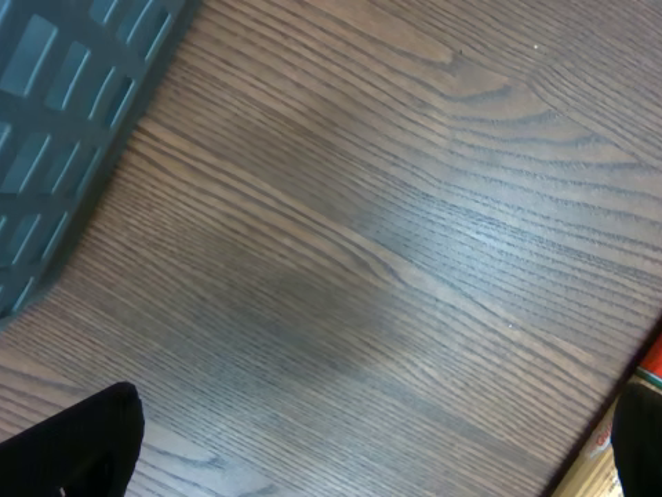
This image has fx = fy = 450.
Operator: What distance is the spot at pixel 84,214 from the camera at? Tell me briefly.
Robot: Roughly 26.2 centimeters.
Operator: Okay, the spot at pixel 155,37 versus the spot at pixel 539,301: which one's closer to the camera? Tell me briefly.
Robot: The spot at pixel 155,37 is closer to the camera.
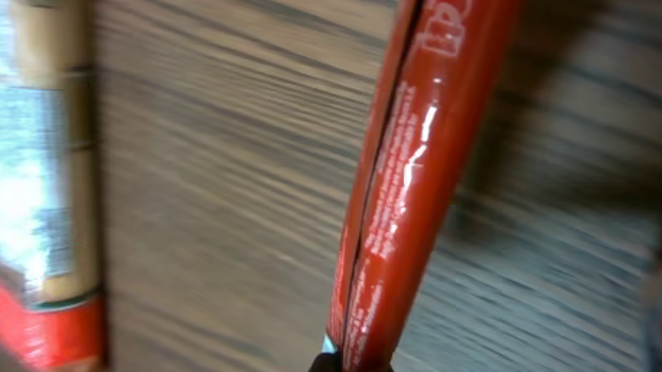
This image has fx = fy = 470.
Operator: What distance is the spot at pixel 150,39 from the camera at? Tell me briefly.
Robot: Roughly 15.9 centimeters.
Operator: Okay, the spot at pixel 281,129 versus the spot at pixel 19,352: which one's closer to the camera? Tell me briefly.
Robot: The spot at pixel 281,129 is closer to the camera.
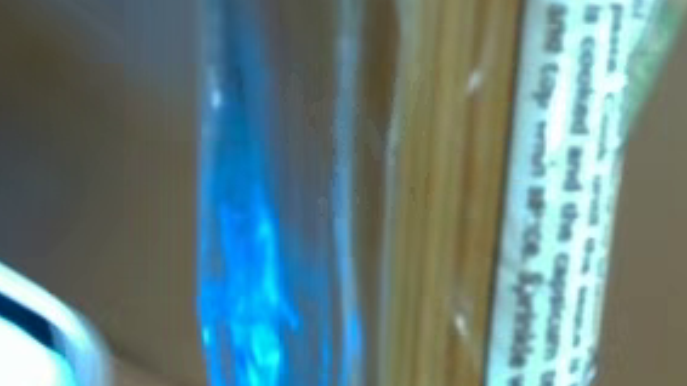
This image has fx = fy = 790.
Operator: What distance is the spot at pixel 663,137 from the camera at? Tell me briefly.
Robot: Roughly 24.6 centimeters.
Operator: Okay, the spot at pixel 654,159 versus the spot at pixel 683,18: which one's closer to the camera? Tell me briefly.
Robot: The spot at pixel 683,18 is closer to the camera.
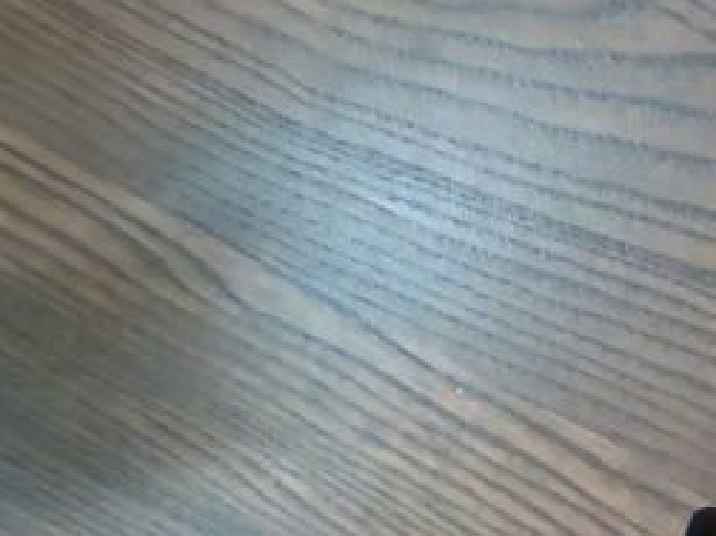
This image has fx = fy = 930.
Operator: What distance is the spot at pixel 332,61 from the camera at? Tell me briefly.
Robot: Roughly 27.3 centimeters.
